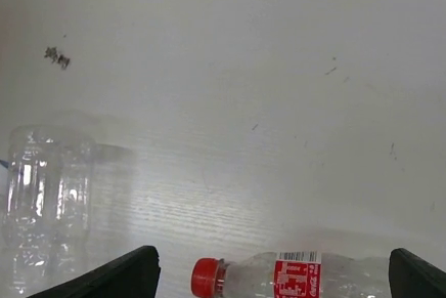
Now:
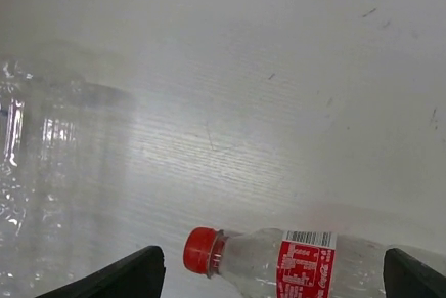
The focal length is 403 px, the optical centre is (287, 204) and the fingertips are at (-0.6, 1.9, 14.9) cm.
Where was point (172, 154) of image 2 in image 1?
[172, 198]
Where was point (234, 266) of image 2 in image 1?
[236, 288]
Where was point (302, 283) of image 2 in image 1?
[296, 294]
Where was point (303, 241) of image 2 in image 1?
[293, 259]
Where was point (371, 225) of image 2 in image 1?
[349, 245]
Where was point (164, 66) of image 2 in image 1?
[160, 124]
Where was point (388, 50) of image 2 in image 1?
[350, 99]
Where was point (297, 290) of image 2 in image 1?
out of view
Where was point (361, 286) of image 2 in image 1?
[345, 293]
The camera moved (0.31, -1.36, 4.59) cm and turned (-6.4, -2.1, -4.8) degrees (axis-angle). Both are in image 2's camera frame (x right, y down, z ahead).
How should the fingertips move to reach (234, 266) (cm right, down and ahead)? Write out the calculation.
In image 1: (236, 288)
Lens distortion: small
With the camera's turn undone = (236, 288) rotated by (6.4, 2.1, 4.8) degrees = (247, 238)
Parallax in y = 238 - 266 = -28 px
Pixels from centre = 238 - 204 = 34 px
Depth = (focal length * move down - pixels from centre * move ahead) / parallax = (403 * (-1.36) - 34 * 4.59) / (-28) = (-548.08 - 156.06) / (-28) = -704.14 / (-28) = 25.1 cm
Right of the camera = (x - centre x) * depth / focal length = (234 - 287) * 25.1 / 403 = -3.3 cm
Down from the camera = (y - centre y) * depth / focal length = (266 - 204) * 25.1 / 403 = 3.9 cm
Offset = (right, down, depth) - fingertips = (-3.3, 3.9, 25.1) - (-0.6, 1.9, 14.9) = (-2.7, 2.0, 10.2) cm
Would the fingertips close on that exact spot? no
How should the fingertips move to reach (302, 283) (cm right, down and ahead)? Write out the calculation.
In image 1: (296, 294)
Lens distortion: small
With the camera's turn undone = (296, 294) rotated by (6.4, 2.1, 4.8) degrees = (305, 249)
Parallax in y = 249 - 283 = -34 px
Pixels from centre = 249 - 204 = 45 px
Depth = (focal length * move down - pixels from centre * move ahead) / parallax = (403 * (-1.36) - 45 * 4.59) / (-34) = (-548.08 - 206.55) / (-34) = -754.63 / (-34) = 22.2 cm
Right of the camera = (x - centre x) * depth / focal length = (302 - 287) * 22.2 / 403 = 0.8 cm
Down from the camera = (y - centre y) * depth / focal length = (283 - 204) * 22.2 / 403 = 4.4 cm
Offset = (right, down, depth) - fingertips = (0.8, 4.4, 22.2) - (-0.6, 1.9, 14.9) = (1.4, 2.5, 7.3) cm
Would the fingertips close on that exact spot? no
